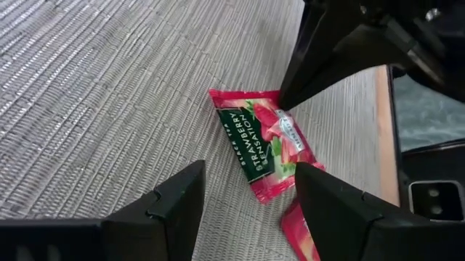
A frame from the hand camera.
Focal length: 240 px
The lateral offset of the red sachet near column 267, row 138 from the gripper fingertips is 1 centimetre right.
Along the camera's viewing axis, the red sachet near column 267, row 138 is 15 centimetres out.
